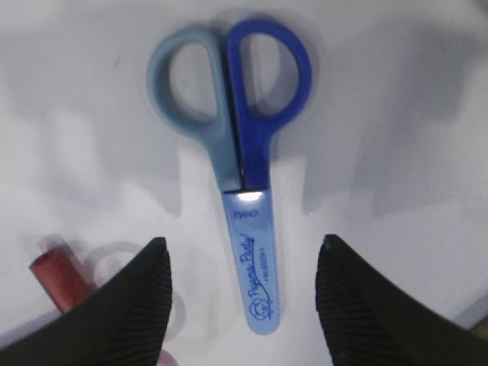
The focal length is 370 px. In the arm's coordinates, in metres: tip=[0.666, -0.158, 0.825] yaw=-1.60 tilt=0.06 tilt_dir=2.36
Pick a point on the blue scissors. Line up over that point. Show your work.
Blue scissors: pixel (240, 160)
Spot straight below the gripper: (243, 216)
Error right in the image ≈ -0.001 m
Error up in the image ≈ 0.021 m
Image right, in the arm's axes = (cos(yaw), sin(yaw)) = (cos(-1.60), sin(-1.60)) = (-0.029, -1.000)
Image up, in the arm's axes = (-sin(yaw), cos(yaw)) = (1.000, -0.029)
Move = error right × image right + error up × image up = -0.001 × (-0.029, -1.000) + 0.021 × (1.000, -0.029) = (0.021, 0.000) m
Goal = tip + move = (0.666, -0.158) + (0.021, 0.000) = (0.687, -0.158) m
Distance to move = √(0.021² + 0.000²) = 0.021 m
Lined up already (within 0.02 m)? 0.021 ≥ 0.02, so no
